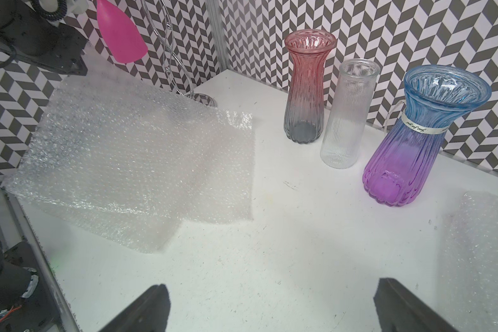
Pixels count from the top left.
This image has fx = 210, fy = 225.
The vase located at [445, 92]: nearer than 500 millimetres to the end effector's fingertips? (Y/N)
Y
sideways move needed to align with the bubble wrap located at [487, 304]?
right by 0.289 metres
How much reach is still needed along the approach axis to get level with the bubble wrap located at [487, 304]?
approximately 0.105 metres
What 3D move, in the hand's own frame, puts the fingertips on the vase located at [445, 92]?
right by 0.274 metres, up by 0.046 metres and forward by 0.259 metres
